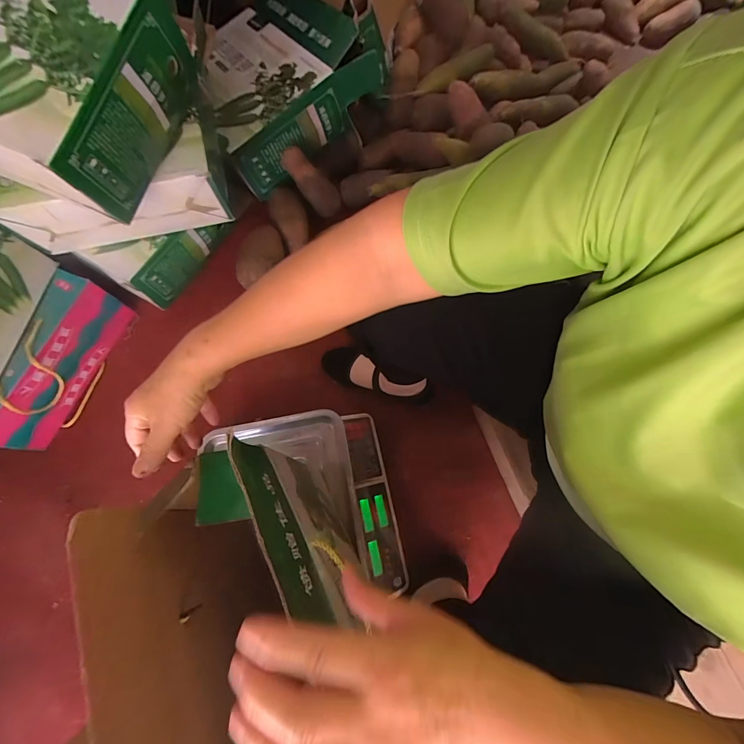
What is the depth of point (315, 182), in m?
0.774
